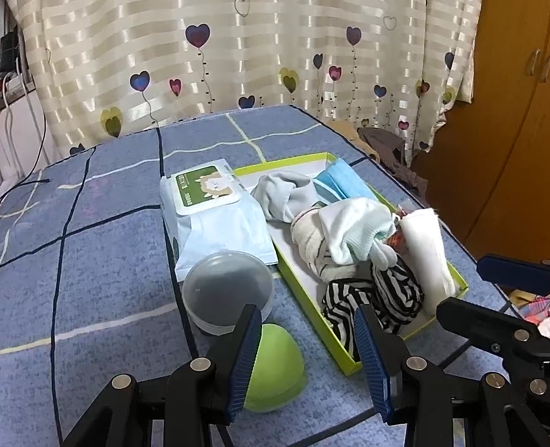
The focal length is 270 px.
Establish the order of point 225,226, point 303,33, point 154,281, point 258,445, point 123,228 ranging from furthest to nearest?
point 303,33 → point 123,228 → point 154,281 → point 225,226 → point 258,445

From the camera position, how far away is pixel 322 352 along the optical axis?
0.215 m

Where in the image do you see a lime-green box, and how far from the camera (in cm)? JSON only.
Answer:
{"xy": [460, 279], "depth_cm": 23.0}

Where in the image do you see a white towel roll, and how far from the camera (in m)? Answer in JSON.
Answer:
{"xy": [429, 255], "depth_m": 0.230}

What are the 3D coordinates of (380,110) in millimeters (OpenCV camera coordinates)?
(377, -427, 899)

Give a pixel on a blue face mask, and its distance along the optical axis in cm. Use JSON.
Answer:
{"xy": [342, 181], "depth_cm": 28.9}

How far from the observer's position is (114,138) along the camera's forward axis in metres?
0.550

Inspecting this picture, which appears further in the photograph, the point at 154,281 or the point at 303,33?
the point at 303,33

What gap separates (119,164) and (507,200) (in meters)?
1.142

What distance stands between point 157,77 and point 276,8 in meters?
0.341

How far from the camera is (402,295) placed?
0.212 m

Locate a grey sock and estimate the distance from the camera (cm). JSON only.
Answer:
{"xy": [280, 193], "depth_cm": 28.7}

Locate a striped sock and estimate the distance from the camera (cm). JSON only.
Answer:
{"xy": [369, 295], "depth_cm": 21.1}

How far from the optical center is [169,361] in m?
0.203

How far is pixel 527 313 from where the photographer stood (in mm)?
537

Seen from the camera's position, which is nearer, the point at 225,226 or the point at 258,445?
the point at 258,445

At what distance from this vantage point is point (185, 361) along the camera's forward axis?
0.205m

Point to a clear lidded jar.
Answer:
(227,290)

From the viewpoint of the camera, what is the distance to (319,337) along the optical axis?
0.226m

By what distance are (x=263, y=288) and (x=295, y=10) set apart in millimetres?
691

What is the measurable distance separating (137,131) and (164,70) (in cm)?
15.8

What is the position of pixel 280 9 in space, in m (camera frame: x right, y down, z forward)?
(-0.006, -0.554, 0.545)

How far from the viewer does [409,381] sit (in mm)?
65
